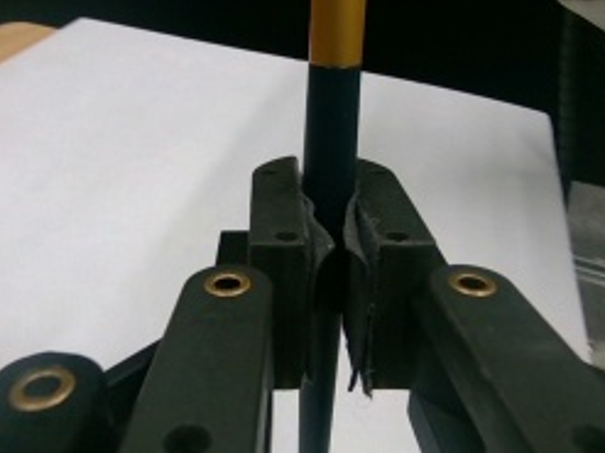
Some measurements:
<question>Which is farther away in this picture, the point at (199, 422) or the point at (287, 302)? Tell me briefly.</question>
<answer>The point at (287, 302) is more distant.</answer>
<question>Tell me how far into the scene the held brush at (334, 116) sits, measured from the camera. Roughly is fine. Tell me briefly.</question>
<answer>About 4in.</answer>
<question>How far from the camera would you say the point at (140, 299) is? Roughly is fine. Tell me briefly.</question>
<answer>Maybe 11in.</answer>
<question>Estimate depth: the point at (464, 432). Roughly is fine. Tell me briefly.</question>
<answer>Approximately 3in.</answer>
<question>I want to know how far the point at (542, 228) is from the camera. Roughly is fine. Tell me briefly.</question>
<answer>The camera is 15in from the point at (542, 228).</answer>
